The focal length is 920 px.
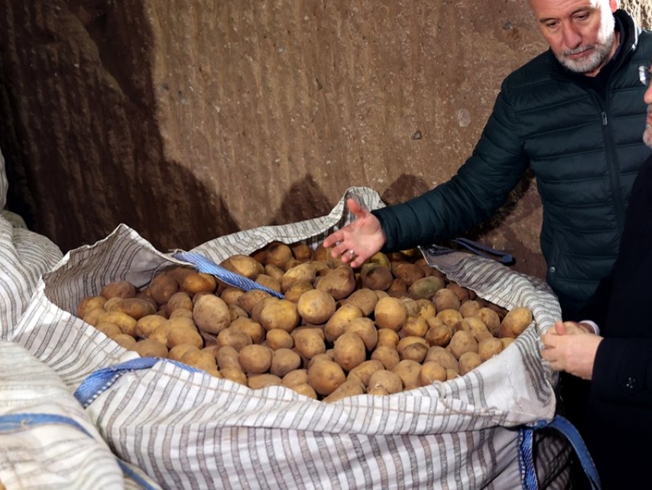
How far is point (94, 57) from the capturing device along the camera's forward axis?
3.35 meters

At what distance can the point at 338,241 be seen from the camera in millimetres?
2431

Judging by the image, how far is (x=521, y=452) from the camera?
6.30 feet

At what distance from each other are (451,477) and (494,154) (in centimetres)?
92

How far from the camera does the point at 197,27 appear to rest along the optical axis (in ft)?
10.2

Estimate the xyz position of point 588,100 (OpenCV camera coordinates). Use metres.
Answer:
(0.64, -0.35, 2.19)

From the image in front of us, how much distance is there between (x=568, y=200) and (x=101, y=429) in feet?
4.00

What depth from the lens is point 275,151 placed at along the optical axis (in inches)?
123

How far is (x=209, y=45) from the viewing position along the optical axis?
123 inches

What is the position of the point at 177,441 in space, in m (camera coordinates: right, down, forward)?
(-0.28, 0.37, 1.76)

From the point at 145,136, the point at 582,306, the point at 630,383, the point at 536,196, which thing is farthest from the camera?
the point at 145,136

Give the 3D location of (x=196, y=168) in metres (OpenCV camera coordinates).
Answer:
(-0.46, -0.27, 3.31)

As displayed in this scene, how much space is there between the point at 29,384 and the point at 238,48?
164 cm

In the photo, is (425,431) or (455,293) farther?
(455,293)

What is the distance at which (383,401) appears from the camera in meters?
1.77

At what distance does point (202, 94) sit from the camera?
10.5 feet

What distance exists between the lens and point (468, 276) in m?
2.46

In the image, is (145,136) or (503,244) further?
(145,136)

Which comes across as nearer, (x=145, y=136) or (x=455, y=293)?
(x=455, y=293)

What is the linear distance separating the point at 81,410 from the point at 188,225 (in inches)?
69.7

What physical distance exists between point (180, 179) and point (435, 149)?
40.2 inches

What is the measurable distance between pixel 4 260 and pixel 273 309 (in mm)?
672

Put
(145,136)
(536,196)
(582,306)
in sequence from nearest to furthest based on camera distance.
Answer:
1. (582,306)
2. (536,196)
3. (145,136)
